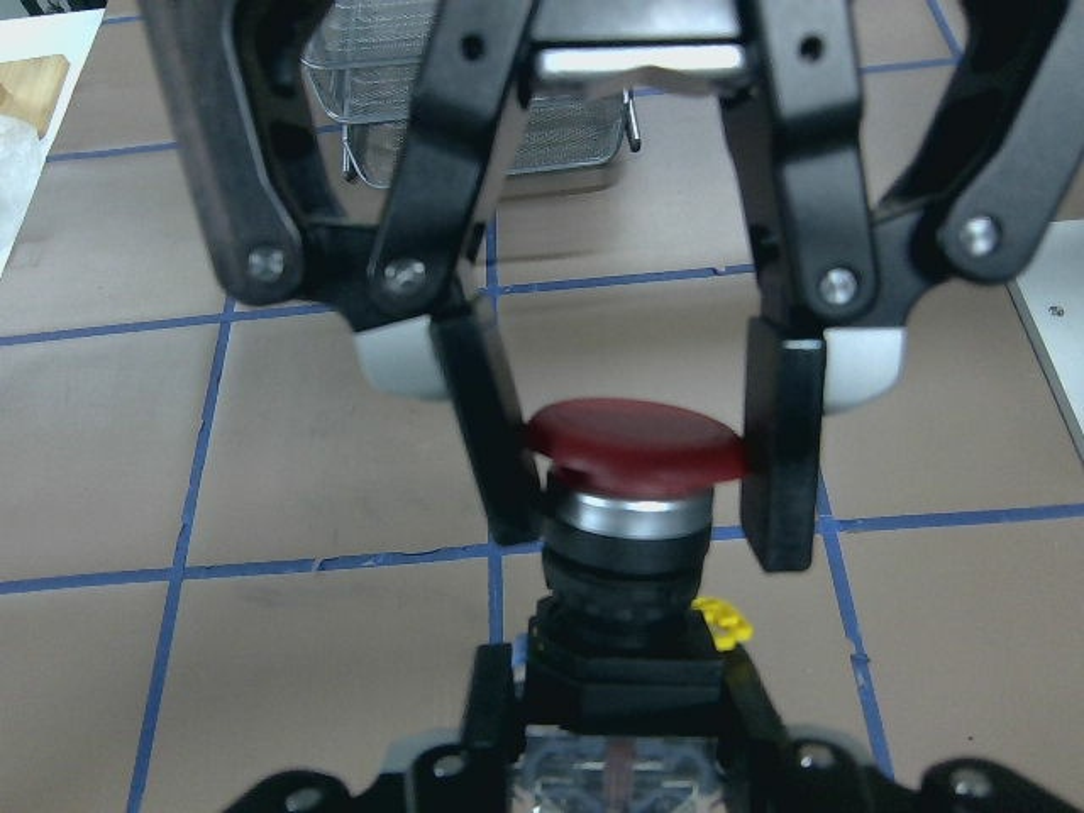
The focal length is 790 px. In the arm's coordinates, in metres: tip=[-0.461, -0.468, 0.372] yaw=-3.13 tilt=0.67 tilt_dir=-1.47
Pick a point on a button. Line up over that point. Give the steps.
Button: pixel (636, 444)
Going straight down, the gripper lands at: (607, 691)
Offset right in the picture ≈ 0.007 m
Offset up in the picture ≈ 0.028 m
Picture right, in the arm's axes = (cos(yaw), sin(yaw)) = (cos(-3.13), sin(-3.13)) = (-1.000, -0.012)
Picture up, in the arm's axes = (-sin(yaw), cos(yaw)) = (0.012, -1.000)
Move = offset right × picture right + offset up × picture up = 0.007 × (-1.000, -0.012) + 0.028 × (0.012, -1.000) = (-0.007, -0.028) m
Goal = tip + move = (-0.461, -0.468) + (-0.007, -0.028) = (-0.468, -0.496) m
Distance to move = √((-0.007)² + (-0.028)²) = 0.029 m
Already lined up (within 0.02 m)? 0.029 ≥ 0.02, so no
